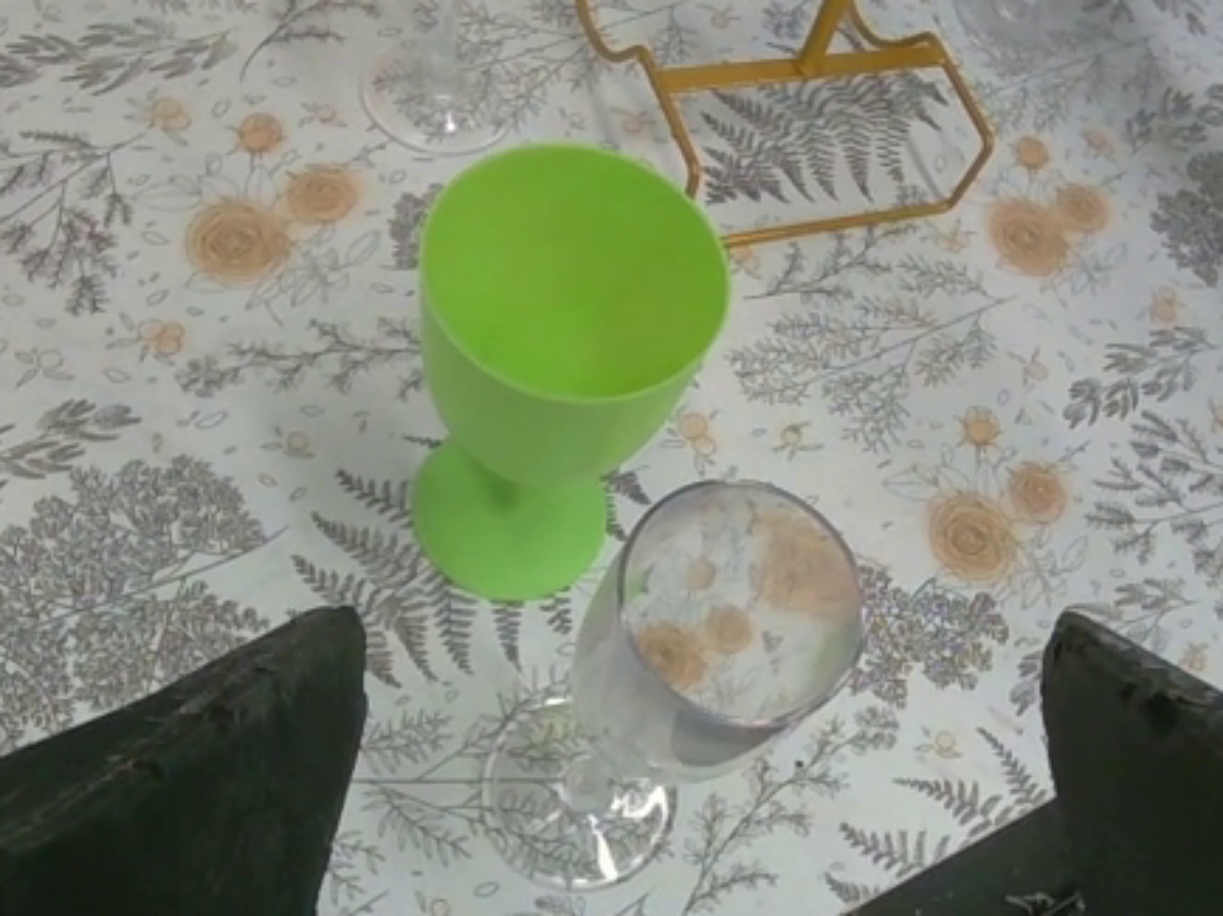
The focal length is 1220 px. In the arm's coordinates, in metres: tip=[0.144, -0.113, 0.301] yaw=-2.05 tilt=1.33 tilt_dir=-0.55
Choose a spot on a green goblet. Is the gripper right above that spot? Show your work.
Green goblet: at (570, 266)
Where the gripper would land: (479, 903)
Error right in the picture ≈ 0.003 m
Error up in the picture ≈ 0.174 m
Picture right, in the arm's axes = (cos(yaw), sin(yaw)) = (cos(-2.05), sin(-2.05)) = (-0.461, -0.887)
Picture up, in the arm's axes = (-sin(yaw), cos(yaw)) = (0.887, -0.461)
Move = error right × picture right + error up × picture up = 0.003 × (-0.461, -0.887) + 0.174 × (0.887, -0.461) = (0.153, -0.083) m
Target = tip + move = (0.144, -0.113) + (0.153, -0.083) = (0.297, -0.196) m
Distance to move = √(0.153² + (-0.083)²) = 0.174 m
Lined up (within 0.02 m)? 0.174 ≥ 0.02, so no
